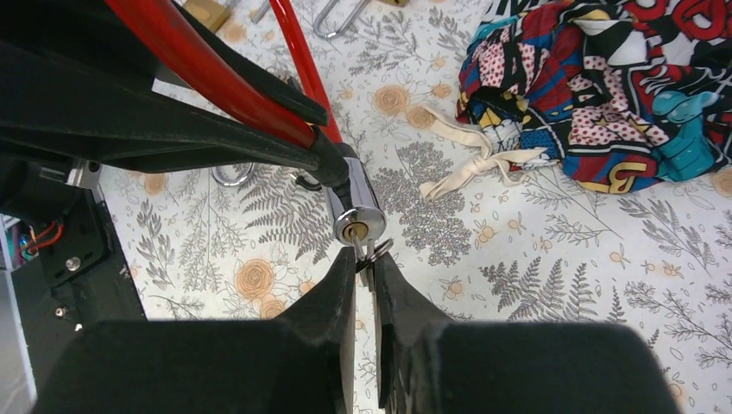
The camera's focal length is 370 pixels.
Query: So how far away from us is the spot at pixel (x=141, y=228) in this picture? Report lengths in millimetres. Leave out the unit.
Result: 406
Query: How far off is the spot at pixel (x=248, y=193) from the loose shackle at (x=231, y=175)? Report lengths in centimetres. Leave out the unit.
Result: 3.2
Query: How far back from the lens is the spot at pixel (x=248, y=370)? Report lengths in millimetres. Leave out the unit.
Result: 32
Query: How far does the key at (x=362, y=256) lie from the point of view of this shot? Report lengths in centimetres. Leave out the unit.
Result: 13.5
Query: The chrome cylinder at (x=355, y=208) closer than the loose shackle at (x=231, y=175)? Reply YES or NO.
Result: YES
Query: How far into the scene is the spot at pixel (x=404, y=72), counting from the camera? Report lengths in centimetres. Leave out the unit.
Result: 42.0
